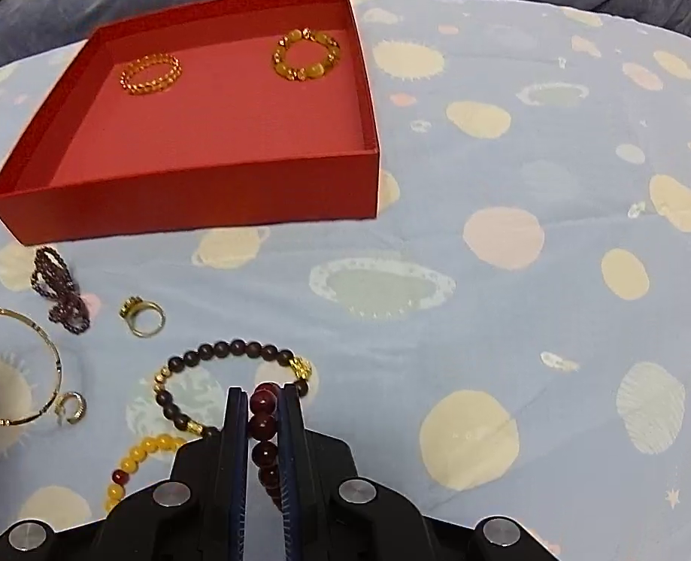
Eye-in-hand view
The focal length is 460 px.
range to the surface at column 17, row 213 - 24 centimeters
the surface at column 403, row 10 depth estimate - 41 centimeters
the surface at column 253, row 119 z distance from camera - 32 centimeters
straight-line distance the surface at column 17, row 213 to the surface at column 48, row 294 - 6 centimeters
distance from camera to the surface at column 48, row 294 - 24 centimeters
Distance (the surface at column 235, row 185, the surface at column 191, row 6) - 25 centimeters
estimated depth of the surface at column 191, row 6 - 36 centimeters
